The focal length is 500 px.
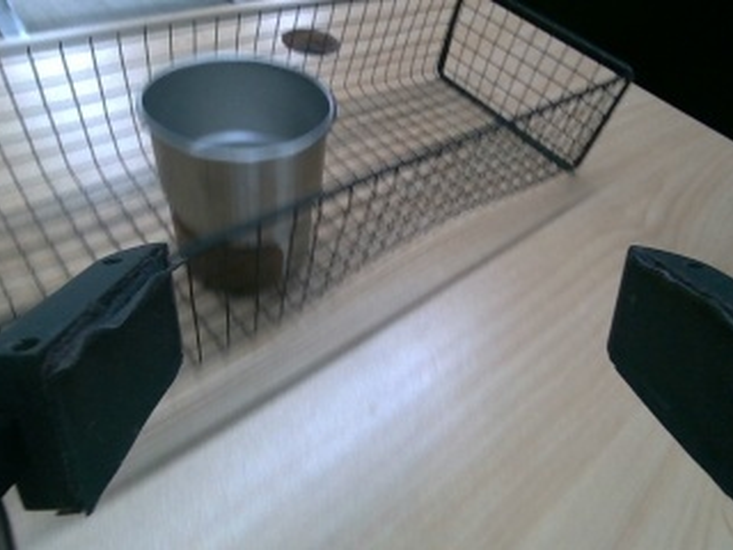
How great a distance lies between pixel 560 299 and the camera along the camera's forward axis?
27.8 cm

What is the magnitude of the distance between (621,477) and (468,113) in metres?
0.276

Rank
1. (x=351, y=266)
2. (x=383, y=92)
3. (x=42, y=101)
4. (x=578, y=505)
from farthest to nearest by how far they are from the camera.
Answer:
(x=383, y=92), (x=42, y=101), (x=351, y=266), (x=578, y=505)

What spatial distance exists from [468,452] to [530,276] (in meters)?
0.116

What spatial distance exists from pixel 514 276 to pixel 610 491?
0.118 meters

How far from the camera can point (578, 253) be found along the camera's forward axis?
30.4 centimetres

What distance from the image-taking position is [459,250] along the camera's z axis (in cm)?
29.0

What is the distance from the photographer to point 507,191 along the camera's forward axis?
0.333 metres

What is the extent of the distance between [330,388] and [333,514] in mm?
52

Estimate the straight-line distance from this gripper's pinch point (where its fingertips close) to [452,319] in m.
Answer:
0.150

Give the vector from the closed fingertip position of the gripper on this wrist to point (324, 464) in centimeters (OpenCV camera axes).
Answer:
(-2.6, 7.4, 8.8)

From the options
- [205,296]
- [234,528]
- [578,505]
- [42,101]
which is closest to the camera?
[234,528]

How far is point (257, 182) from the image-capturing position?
18.9 cm

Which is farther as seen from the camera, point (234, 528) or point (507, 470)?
point (507, 470)

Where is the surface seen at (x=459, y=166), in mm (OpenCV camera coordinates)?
(63, -75, 341)

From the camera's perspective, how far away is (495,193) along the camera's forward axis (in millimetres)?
328

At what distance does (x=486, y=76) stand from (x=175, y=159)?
0.324 meters

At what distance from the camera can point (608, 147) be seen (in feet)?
1.280

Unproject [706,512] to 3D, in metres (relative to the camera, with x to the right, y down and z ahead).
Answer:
(0.145, 0.101, 0.211)

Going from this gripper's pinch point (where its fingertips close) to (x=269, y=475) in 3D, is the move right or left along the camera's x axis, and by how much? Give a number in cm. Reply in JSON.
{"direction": "left", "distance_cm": 4.7}

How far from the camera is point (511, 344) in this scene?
252mm

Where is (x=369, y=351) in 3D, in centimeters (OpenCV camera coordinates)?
(0.2, 3.6, 23.6)

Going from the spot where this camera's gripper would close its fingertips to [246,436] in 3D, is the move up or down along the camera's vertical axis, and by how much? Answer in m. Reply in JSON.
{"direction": "down", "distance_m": 0.064}

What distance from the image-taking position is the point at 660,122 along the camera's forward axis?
0.433 metres

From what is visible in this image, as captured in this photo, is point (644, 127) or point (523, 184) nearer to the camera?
point (523, 184)

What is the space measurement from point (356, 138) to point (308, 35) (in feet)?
0.511

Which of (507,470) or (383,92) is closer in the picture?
(507,470)
